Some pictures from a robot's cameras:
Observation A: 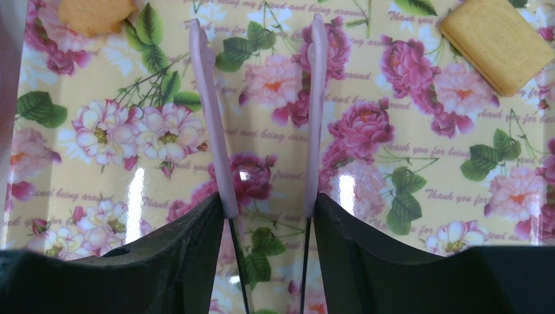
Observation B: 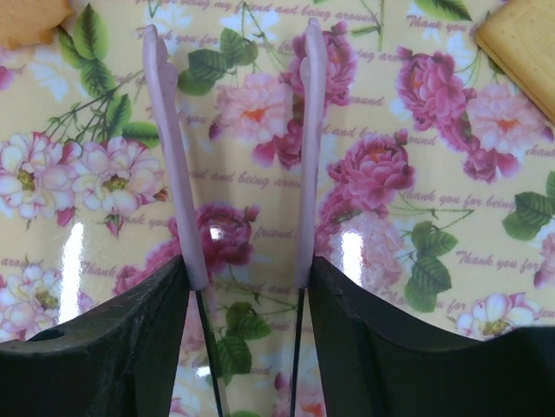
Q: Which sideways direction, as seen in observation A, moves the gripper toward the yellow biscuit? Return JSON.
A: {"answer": "right"}
